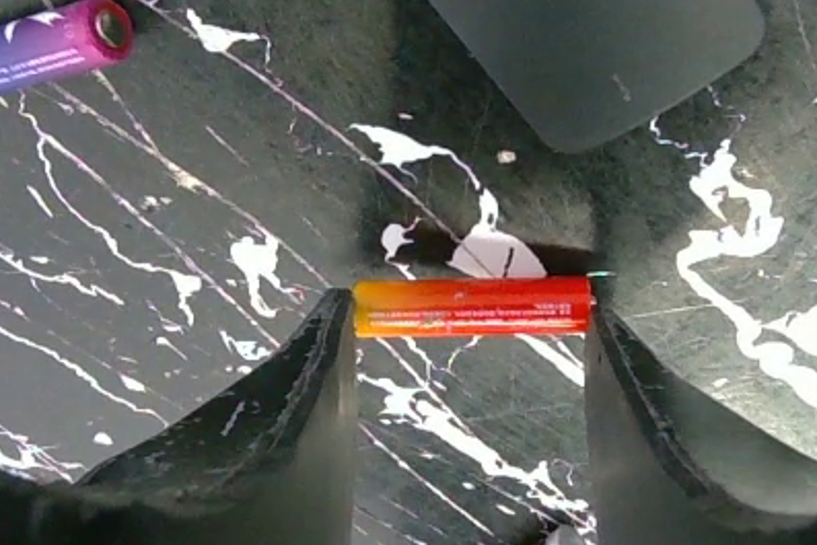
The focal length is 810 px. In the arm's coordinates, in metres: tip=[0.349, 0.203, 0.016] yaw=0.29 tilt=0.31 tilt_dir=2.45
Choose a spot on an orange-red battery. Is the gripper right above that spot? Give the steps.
Orange-red battery: pixel (552, 305)
Spot straight below the gripper: (488, 335)
Offset right in the image ≈ 0.012 m
Offset up in the image ≈ 0.006 m
Image right, in the arm's axes = (cos(yaw), sin(yaw)) = (cos(0.29), sin(0.29)) = (0.958, 0.286)
Image up, in the arm's axes = (-sin(yaw), cos(yaw)) = (-0.286, 0.958)
Move = offset right × image right + offset up × image up = 0.012 × (0.958, 0.286) + 0.006 × (-0.286, 0.958) = (0.010, 0.009) m
Target = tip + move = (0.349, 0.203) + (0.010, 0.009) = (0.359, 0.212) m
Length of the move = √(0.010² + 0.009²) = 0.013 m
Lined up (within 0.02 m)? 0.013 < 0.02, so yes
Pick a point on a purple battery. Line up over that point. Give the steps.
Purple battery: pixel (75, 38)
Spot straight below the gripper: (488, 335)
Offset right in the image ≈ -0.062 m
Offset up in the image ≈ 0.056 m
Image right, in the arm's axes = (cos(yaw), sin(yaw)) = (cos(0.29), sin(0.29)) = (0.958, 0.286)
Image up, in the arm's axes = (-sin(yaw), cos(yaw)) = (-0.286, 0.958)
Move = offset right × image right + offset up × image up = -0.062 × (0.958, 0.286) + 0.056 × (-0.286, 0.958) = (-0.075, 0.036) m
Target = tip + move = (0.349, 0.203) + (-0.075, 0.036) = (0.274, 0.239) m
Length of the move = √((-0.075)² + 0.036²) = 0.083 m
Lined up before the move (within 0.02 m)? 0.083 ≥ 0.02, so no
